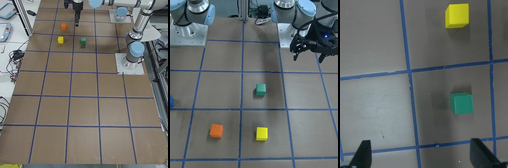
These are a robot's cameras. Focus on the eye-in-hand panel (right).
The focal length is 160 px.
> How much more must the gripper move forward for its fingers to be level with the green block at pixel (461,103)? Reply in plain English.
Along the tool axis, the green block at pixel (461,103) sits beyond the tool tip by 11.0 in.
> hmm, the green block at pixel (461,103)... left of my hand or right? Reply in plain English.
To bring the tool in line with the green block at pixel (461,103), nudge it right.
